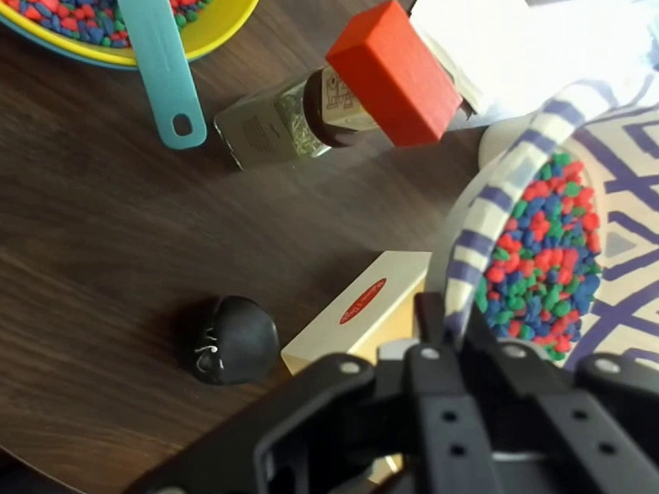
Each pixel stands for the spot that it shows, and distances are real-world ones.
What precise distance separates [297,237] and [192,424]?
0.492 feet

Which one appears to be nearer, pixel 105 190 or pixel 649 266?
pixel 649 266

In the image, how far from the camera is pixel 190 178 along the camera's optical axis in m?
0.37

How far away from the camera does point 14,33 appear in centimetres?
30.2

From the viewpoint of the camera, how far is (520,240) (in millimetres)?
197

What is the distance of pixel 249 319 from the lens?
33.8 centimetres

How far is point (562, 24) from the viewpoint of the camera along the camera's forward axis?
669mm

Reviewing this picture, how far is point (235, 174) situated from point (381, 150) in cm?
14.3

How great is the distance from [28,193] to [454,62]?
0.38 meters

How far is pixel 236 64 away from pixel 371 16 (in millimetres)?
166

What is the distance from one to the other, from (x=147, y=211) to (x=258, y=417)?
27.3 cm

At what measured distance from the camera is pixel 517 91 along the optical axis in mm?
599

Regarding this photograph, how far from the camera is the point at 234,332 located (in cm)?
32.7

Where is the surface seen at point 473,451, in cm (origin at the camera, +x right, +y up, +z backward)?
(2.2, -3.2, -8.7)

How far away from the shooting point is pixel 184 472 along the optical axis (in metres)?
0.09

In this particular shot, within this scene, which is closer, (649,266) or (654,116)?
(654,116)

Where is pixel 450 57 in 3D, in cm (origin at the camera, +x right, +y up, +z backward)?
(11.4, 17.7, -52.5)

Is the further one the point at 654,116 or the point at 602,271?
the point at 602,271

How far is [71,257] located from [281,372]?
0.553 ft

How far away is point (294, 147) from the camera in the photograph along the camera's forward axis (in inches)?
12.78

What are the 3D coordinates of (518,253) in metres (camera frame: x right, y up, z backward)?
(0.067, -0.002, -0.198)

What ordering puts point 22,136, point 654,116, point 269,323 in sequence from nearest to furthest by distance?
point 654,116 < point 22,136 < point 269,323

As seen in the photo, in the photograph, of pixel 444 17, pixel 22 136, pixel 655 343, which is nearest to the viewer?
pixel 655 343
